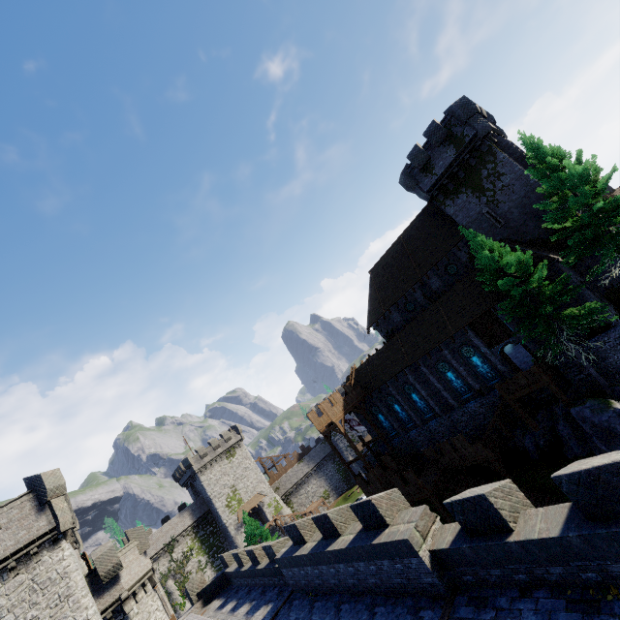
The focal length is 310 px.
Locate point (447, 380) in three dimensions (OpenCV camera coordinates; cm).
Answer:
(1329, 681, 3006)

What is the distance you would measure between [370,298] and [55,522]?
110ft

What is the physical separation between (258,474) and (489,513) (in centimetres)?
5810

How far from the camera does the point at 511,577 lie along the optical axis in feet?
24.0

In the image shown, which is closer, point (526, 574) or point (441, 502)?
point (526, 574)

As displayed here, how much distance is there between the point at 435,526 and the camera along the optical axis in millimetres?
9375

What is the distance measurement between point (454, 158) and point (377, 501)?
26981 mm

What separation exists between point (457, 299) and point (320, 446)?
4927 centimetres

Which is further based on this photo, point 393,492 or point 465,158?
point 465,158

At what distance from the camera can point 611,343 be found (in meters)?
20.8

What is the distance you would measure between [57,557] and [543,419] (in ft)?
113

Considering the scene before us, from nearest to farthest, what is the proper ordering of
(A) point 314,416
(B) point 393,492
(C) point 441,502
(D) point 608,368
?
1. (B) point 393,492
2. (D) point 608,368
3. (C) point 441,502
4. (A) point 314,416

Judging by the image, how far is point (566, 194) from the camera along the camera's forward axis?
19484 millimetres

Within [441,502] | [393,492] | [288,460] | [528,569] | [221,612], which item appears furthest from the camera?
[288,460]

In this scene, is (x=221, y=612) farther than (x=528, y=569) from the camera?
Yes

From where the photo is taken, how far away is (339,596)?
12008 mm

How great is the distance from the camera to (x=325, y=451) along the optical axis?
65250 millimetres

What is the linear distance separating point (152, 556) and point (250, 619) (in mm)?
42548

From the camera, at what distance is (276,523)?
53844mm

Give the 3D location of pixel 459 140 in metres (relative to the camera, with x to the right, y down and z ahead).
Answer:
(12.46, -14.07, 25.80)

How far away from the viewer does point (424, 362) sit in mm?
31047

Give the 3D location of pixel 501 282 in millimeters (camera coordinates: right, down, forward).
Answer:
(12604, -1819, 20422)

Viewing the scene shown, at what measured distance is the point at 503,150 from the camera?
25.4 metres
